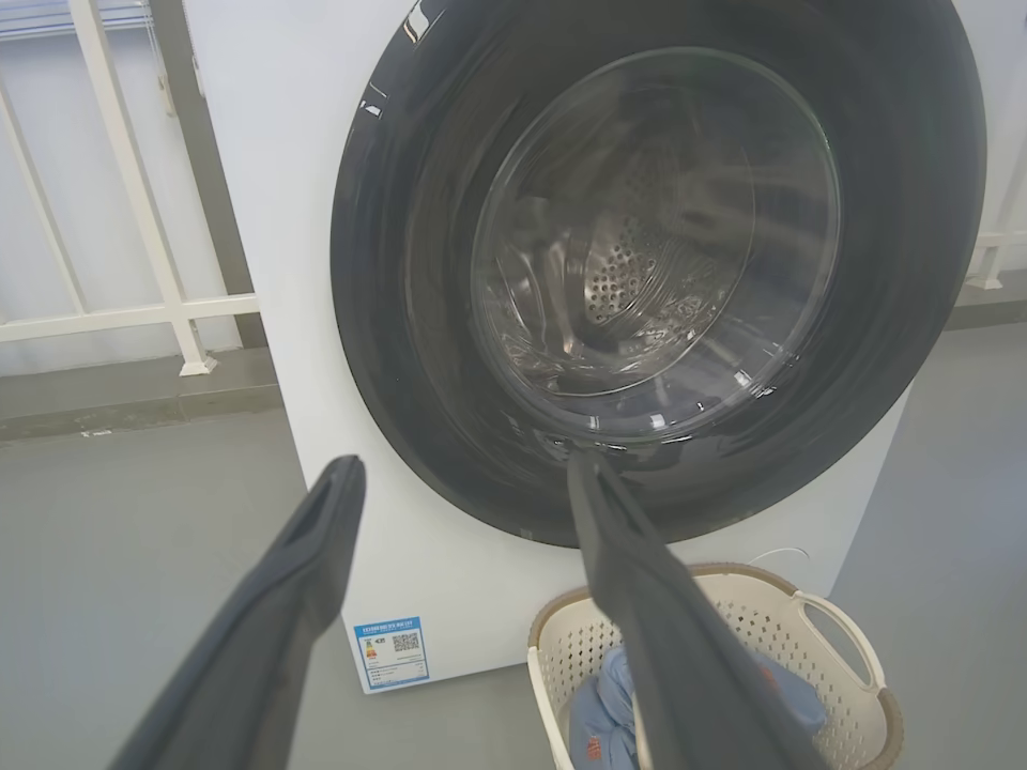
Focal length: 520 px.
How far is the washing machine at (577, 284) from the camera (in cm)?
38.0
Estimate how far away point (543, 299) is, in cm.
44.3
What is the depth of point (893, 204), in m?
0.38
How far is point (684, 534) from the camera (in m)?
0.47
